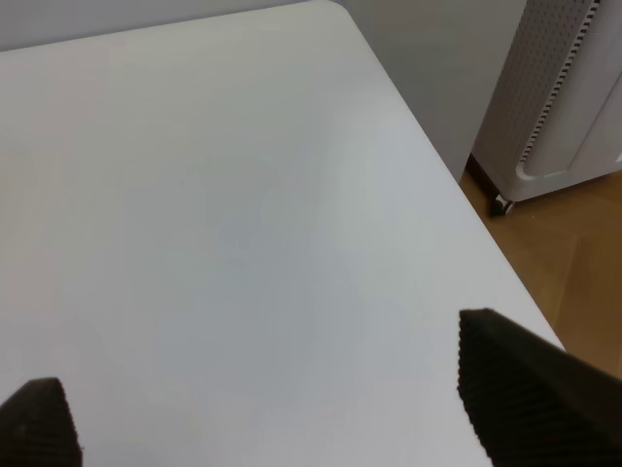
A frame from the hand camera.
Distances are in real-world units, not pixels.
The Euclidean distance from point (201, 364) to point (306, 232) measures 4.5 inches.
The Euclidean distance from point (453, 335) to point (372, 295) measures 2.1 inches.
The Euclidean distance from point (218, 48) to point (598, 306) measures 39.8 inches.
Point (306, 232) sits 15.5 inches from the camera.
